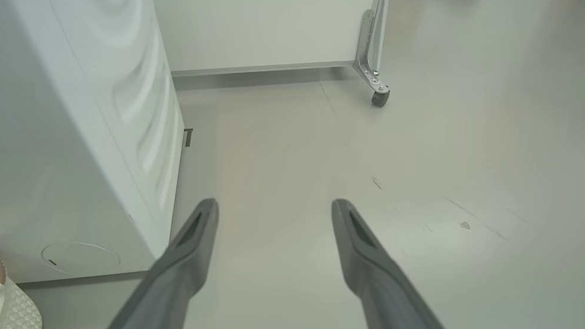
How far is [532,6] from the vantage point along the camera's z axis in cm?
202.0

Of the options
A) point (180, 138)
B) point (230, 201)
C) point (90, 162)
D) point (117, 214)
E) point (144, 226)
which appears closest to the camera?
point (90, 162)

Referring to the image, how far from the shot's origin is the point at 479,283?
1.633 feet

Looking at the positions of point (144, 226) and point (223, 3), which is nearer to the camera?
point (144, 226)

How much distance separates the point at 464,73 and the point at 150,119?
1.127 metres

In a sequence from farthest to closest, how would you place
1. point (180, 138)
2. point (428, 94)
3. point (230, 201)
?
point (428, 94) > point (180, 138) > point (230, 201)

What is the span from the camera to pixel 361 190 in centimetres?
66.1

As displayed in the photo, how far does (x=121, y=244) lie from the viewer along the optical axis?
0.383 meters

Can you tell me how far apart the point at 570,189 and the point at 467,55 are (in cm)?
79.7

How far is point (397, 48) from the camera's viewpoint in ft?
4.399

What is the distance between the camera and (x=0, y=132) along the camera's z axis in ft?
0.792

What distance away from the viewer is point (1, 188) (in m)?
0.279

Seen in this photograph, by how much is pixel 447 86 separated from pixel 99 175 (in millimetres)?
1098

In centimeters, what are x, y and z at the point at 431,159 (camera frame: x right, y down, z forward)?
(33.5, -1.1, 75.8)

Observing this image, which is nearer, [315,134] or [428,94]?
[315,134]

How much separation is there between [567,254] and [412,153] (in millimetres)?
360

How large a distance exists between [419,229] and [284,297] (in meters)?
0.302

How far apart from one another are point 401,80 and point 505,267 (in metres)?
0.741

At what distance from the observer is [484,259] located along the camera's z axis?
537 millimetres

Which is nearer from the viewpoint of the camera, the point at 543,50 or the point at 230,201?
the point at 230,201

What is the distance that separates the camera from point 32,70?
21.9 centimetres

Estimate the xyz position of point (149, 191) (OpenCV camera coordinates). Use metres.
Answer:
(-0.227, 0.040, 0.435)

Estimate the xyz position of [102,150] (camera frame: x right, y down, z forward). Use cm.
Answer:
(-20.8, -1.7, 30.0)
